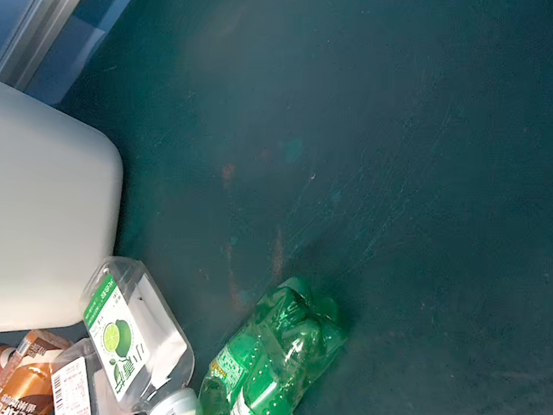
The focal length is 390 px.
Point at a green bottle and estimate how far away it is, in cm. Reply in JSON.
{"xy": [277, 353], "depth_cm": 22.8}
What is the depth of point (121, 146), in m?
0.44
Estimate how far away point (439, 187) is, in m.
0.24
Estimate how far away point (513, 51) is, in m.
0.23
